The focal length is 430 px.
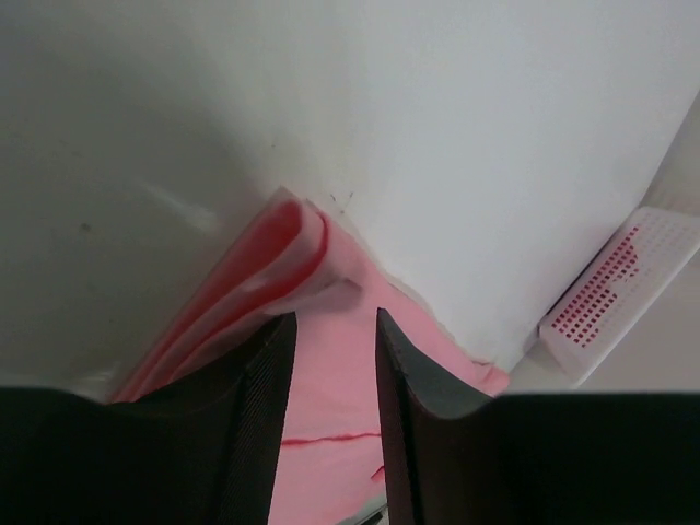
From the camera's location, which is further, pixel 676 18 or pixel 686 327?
pixel 686 327

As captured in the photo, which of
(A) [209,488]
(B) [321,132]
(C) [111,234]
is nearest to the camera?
(A) [209,488]

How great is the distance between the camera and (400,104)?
128 millimetres

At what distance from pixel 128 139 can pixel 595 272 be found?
0.77 meters

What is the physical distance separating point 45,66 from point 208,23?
0.03 meters

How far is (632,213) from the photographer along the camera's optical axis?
2.324 ft

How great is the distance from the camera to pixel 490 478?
0.04 m

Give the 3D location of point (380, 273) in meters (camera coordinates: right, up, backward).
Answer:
(0.013, -0.003, -0.184)

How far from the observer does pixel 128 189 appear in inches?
3.35

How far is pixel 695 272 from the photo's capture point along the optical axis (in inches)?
33.50

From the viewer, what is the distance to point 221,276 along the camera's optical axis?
0.12m

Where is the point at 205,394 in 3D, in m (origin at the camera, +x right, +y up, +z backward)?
(-0.026, -0.023, -0.076)

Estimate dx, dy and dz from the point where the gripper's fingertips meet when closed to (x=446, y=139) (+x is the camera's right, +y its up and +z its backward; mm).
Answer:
(42, 63, -8)

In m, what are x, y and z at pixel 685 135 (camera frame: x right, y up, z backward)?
(0.463, 0.182, -0.587)

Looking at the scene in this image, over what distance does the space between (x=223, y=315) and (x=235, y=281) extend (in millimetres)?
11

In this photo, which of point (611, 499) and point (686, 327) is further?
point (686, 327)

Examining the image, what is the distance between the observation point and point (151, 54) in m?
0.07

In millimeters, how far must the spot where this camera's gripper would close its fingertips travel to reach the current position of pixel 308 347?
28

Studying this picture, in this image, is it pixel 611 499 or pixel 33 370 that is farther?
pixel 33 370

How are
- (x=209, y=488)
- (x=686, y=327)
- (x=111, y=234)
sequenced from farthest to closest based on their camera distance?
(x=686, y=327) > (x=111, y=234) > (x=209, y=488)

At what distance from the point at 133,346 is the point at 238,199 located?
0.05m

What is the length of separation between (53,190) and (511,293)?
1.312 feet

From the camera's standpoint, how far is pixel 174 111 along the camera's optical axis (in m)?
0.08

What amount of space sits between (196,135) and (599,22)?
0.630ft

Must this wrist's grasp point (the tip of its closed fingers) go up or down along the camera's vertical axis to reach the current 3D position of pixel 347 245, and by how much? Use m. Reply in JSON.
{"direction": "up", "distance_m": 0.024}

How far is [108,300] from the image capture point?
0.320 ft

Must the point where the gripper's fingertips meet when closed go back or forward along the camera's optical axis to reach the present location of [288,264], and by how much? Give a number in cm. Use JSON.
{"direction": "back", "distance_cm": 2.3}
